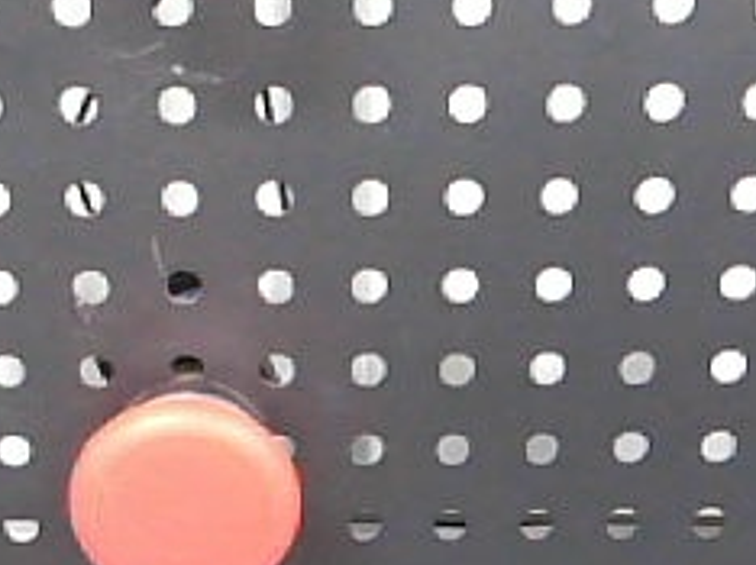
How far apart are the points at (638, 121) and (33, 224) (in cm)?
10.1
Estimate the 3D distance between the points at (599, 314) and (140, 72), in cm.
8.7
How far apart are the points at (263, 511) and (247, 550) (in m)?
0.008
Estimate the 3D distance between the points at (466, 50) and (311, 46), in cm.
2.5
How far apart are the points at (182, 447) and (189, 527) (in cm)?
1.5
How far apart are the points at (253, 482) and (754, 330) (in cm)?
9.1
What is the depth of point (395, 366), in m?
0.278
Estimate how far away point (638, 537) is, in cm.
29.4
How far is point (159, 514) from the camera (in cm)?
26.5
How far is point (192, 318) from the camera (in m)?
0.275
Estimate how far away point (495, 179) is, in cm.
26.2
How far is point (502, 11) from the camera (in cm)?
25.2
